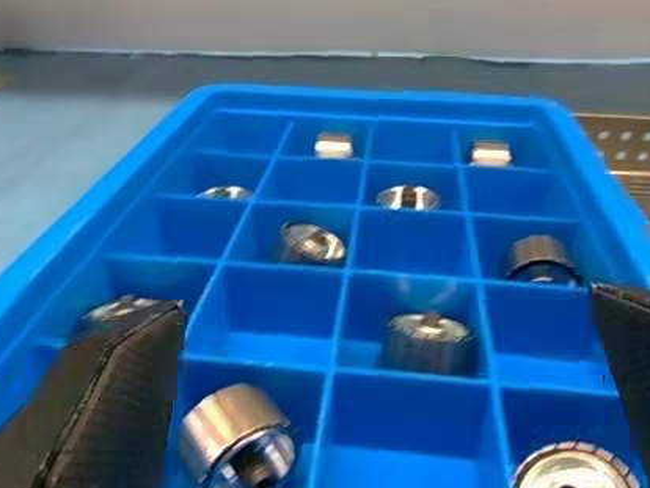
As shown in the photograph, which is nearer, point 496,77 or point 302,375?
point 302,375

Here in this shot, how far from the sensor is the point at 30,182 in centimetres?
42.1

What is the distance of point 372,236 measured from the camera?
298 mm

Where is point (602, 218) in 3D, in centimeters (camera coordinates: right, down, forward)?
(11.6, -1.0, 25.9)

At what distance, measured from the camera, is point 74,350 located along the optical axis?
0.264 feet

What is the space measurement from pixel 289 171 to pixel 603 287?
0.847ft

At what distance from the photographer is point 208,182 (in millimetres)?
358

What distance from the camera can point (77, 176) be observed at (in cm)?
43.2

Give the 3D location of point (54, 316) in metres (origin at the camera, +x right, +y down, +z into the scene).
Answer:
(-0.096, 0.026, 0.220)

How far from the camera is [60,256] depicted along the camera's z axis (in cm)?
22.6

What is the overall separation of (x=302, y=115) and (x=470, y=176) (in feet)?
0.392

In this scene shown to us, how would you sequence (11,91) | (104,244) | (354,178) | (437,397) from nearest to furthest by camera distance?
1. (437,397)
2. (104,244)
3. (354,178)
4. (11,91)

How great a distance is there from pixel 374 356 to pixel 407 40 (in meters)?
0.539

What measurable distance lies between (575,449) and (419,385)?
51mm

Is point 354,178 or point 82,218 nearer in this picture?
point 82,218

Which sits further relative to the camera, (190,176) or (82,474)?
(190,176)

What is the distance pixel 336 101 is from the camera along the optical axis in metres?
0.392

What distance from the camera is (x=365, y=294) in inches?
9.97

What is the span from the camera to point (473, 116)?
0.384 m

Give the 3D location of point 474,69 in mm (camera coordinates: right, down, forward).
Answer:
(166, -193, 683)

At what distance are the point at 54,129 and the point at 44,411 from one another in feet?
1.616

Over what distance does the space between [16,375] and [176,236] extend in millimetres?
124

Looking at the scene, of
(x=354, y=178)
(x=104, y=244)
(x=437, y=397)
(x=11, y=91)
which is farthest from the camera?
(x=11, y=91)
